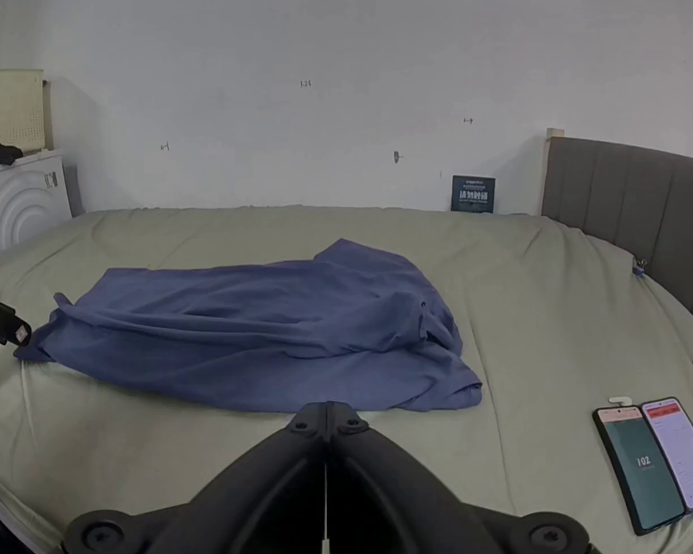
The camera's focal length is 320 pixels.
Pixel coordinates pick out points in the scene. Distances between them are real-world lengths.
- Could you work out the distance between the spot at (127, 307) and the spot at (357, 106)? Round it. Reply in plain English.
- Looks like 102 centimeters.
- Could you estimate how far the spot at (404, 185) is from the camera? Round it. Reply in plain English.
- Looks like 121 centimeters.
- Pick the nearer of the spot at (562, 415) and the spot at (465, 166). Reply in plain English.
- It's the spot at (562, 415).
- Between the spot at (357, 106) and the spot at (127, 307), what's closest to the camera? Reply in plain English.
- Looks like the spot at (127, 307).
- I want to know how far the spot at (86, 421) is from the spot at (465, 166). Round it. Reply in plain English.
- My estimate is 131 centimeters.
